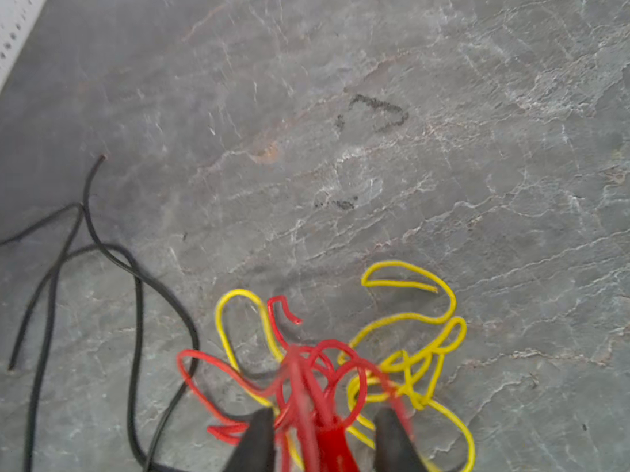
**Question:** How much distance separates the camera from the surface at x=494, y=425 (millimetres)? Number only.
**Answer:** 200

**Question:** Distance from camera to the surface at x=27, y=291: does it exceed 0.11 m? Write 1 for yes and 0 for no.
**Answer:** 1

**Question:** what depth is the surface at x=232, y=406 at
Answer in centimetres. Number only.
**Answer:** 22.7

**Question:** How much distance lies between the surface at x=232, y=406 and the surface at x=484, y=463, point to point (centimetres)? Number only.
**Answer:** 13.5

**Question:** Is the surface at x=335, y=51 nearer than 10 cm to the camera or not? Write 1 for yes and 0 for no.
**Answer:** 0

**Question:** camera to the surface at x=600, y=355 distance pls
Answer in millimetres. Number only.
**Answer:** 199

